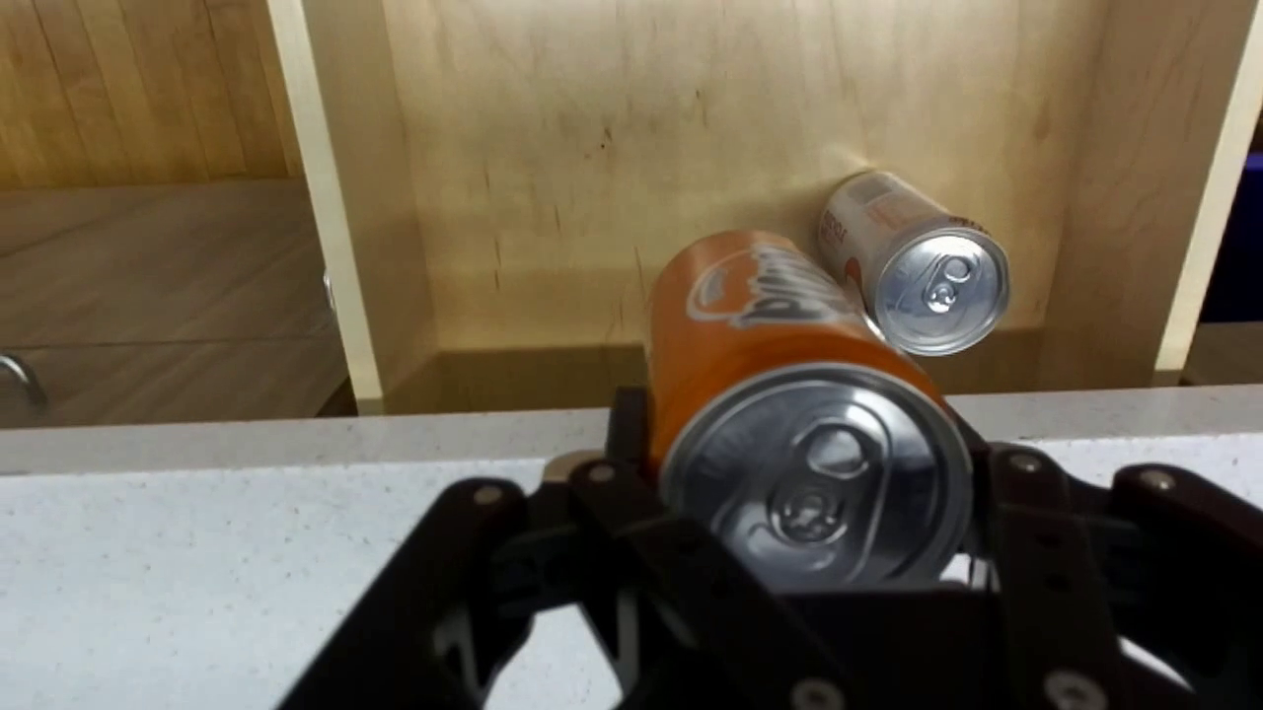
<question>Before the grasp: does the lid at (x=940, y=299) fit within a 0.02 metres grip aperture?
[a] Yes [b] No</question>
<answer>b</answer>
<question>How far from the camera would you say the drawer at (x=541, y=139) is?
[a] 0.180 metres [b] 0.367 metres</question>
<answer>b</answer>
